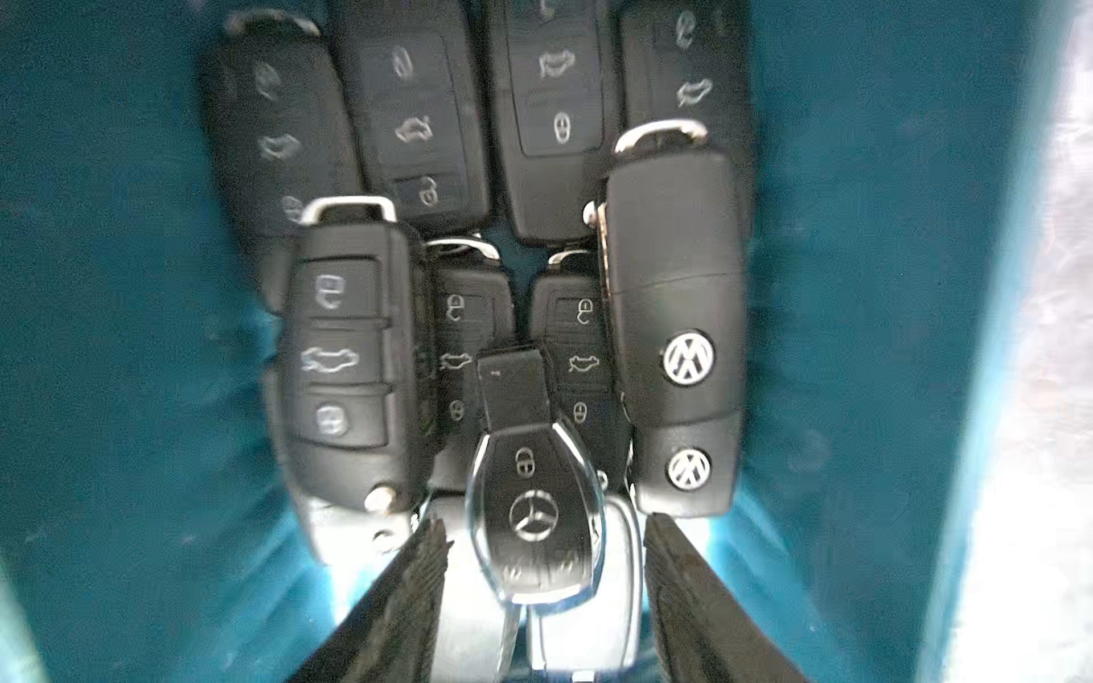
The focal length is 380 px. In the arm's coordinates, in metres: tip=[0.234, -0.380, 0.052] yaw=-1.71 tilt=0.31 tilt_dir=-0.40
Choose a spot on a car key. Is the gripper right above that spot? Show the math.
Car key: pixel (535, 519)
Spot straight below the gripper: (545, 544)
Offset right in the image ≈ -0.002 m
Offset up in the image ≈ 0.009 m
Image right, in the arm's axes = (cos(yaw), sin(yaw)) = (cos(-1.71), sin(-1.71)) = (-0.139, -0.990)
Image up, in the arm's axes = (-sin(yaw), cos(yaw)) = (0.990, -0.139)
Move = offset right · image right + offset up · image up = -0.002 · (-0.139, -0.990) + 0.009 · (0.990, -0.139) = (0.009, 0.001) m
Target = tip + move = (0.234, -0.380) + (0.009, 0.001) = (0.243, -0.379) m
Distance to move = √(0.009² + 0.001²) = 0.009 m
Lined up (within 0.02 m)? 0.009 < 0.02, so yes
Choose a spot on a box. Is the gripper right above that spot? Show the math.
Box: pixel (118, 308)
Spot straight below the gripper: (545, 544)
Offset right in the image ≈ -0.087 m
Offset up in the image ≈ 0.057 m
Image right, in the arm's axes = (cos(yaw), sin(yaw)) = (cos(-1.71), sin(-1.71)) = (-0.139, -0.990)
Image up, in the arm's axes = (-sin(yaw), cos(yaw)) = (0.990, -0.139)
Move = offset right · image right + offset up · image up = -0.087 · (-0.139, -0.990) + 0.057 · (0.990, -0.139) = (0.069, 0.078) m
Target = tip + move = (0.234, -0.380) + (0.069, 0.078) = (0.303, -0.302) m
Distance to move = √(0.069² + 0.078²) = 0.104 m
Lined up (within 0.02 m)? 0.104 ≥ 0.02, so no
